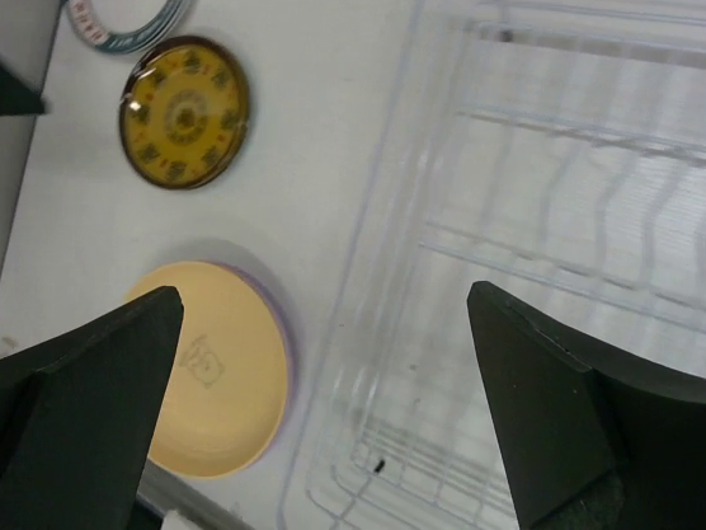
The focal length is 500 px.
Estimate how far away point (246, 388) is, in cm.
45.9
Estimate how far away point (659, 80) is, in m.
0.34
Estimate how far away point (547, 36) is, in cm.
37.2
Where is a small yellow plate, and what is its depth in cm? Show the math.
Pixel: (225, 403)
Endpoints: (199, 262), (227, 472)
Span in the image = √((227 − 199)² + (472 − 262)²) = 212 px
Physical span ≈ 19.0 cm
Distance from the camera = focal length × physical span ÷ span in the image = 500 × 19.0 ÷ 212 = 44.8 cm
